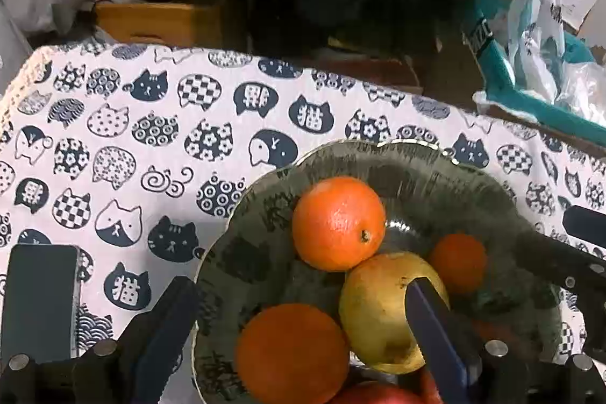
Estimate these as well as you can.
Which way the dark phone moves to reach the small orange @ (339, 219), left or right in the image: right.
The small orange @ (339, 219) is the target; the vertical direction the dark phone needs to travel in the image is up.
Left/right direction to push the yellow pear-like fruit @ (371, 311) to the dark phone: left.
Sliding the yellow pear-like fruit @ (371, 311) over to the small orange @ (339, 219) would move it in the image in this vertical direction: up.
